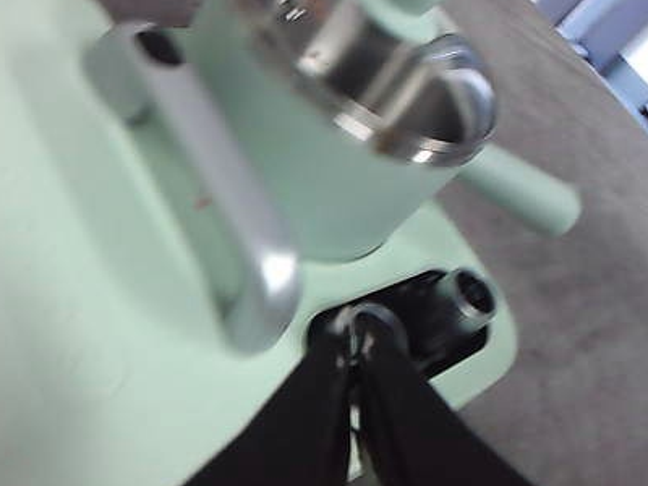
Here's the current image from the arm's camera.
Say whether the steamer at <311, 169> is left of the gripper. Answer yes or no.
Answer:
yes
how far ahead along the gripper direction is the steamer at <311, 169>
Answer in m.
Answer:
approx. 0.199 m
